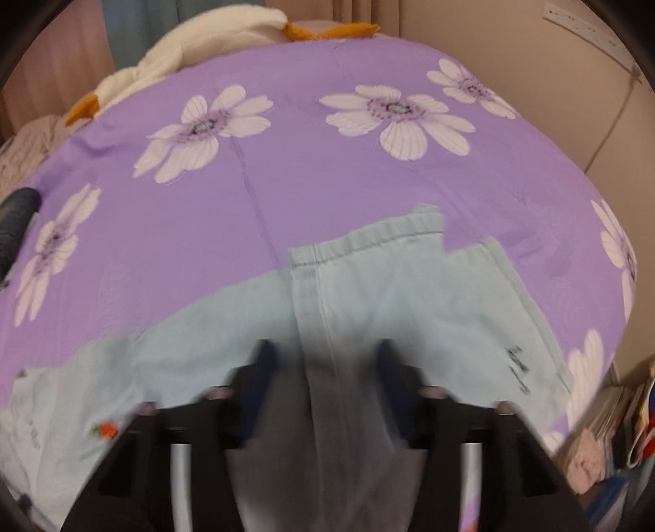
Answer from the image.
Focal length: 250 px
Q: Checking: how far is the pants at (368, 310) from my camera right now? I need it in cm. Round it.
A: 14 centimeters
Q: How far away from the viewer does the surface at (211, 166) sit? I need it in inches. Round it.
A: 9 inches
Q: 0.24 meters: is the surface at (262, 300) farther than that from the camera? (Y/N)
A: N
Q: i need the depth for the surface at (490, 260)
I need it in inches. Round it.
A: 6 inches
